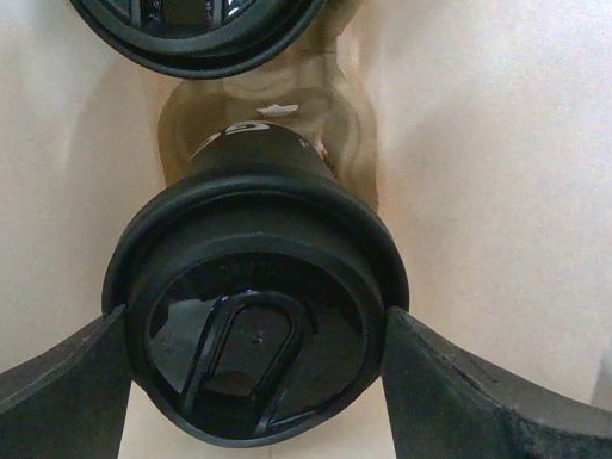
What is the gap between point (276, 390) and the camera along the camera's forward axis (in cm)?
13.8

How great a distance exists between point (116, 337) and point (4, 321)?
0.201 metres

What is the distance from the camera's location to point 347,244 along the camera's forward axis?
133 millimetres

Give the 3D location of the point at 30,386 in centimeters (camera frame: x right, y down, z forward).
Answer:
(-4.6, 2.6, 8.1)

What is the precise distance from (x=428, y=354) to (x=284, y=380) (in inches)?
1.84

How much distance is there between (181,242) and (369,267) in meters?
0.049

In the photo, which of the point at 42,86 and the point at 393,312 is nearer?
the point at 393,312

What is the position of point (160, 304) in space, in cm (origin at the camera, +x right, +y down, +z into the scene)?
(-3.6, 1.9, 12.4)

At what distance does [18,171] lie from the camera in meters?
0.253

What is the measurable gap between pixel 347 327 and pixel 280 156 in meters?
0.051

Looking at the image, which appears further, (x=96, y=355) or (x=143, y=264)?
(x=143, y=264)

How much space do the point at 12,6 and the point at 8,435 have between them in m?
0.226

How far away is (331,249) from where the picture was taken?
4.91 inches

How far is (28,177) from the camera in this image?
257 mm

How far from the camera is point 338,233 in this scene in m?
0.134

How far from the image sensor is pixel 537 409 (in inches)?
2.98

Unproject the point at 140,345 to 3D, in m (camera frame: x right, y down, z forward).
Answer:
(-0.042, 0.030, 0.127)

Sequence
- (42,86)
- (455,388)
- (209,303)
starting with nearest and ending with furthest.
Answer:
1. (455,388)
2. (209,303)
3. (42,86)

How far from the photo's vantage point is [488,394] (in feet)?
0.275

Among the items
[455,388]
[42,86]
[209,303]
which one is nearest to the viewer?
[455,388]

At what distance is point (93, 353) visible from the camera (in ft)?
0.343
